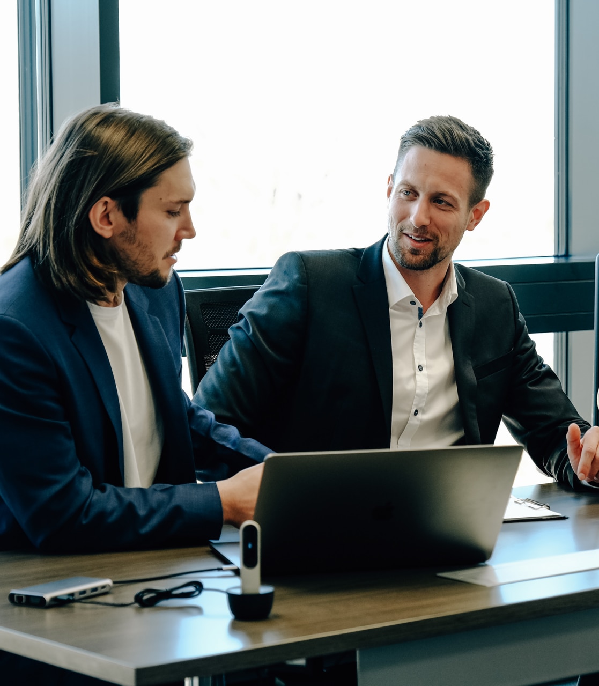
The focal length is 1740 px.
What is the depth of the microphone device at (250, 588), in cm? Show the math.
Opposite edges: (250, 520), (249, 620)
Physical size: about 11.1 cm
Apparent size = sqrt((250 - 249)^2 + (620 - 520)^2) = 100 px
Depth = focal length * physical size / apparent size = 1740 * 11.1 / 100 = 193.1 cm
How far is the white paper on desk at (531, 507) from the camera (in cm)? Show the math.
Opposite edges: (503, 518), (567, 518)
Physical size: about 8.6 cm
Apparent size = 567 - 503 = 64 px
Depth = focal length * physical size / apparent size = 1740 * 8.6 / 64 = 233.8 cm
